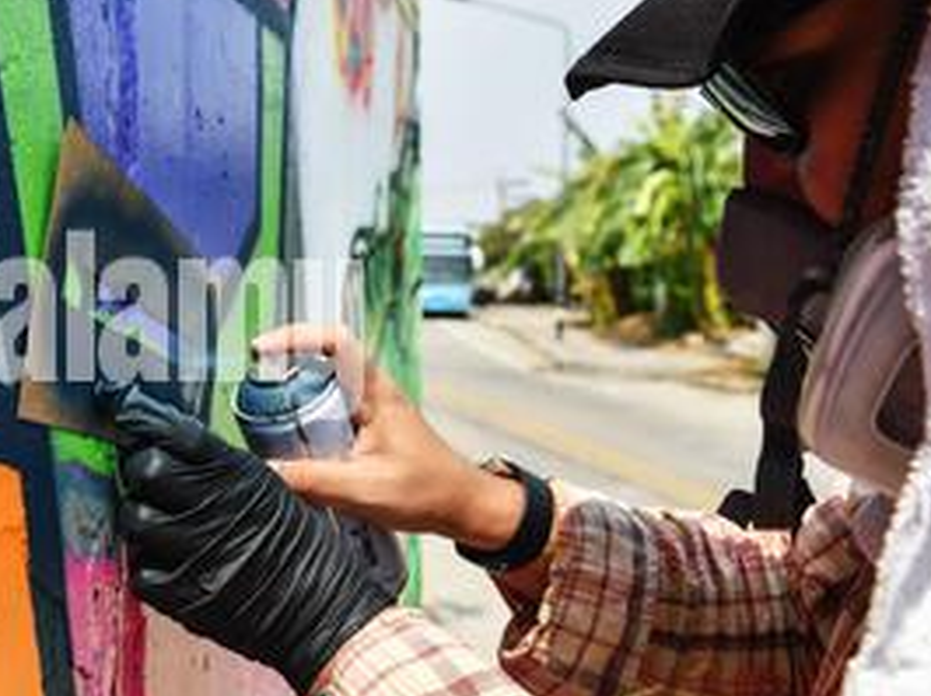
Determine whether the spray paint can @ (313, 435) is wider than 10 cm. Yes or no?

No

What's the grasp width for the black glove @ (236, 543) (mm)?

94

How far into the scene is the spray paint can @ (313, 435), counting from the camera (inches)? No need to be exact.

51

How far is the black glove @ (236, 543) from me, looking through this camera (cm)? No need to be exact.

117

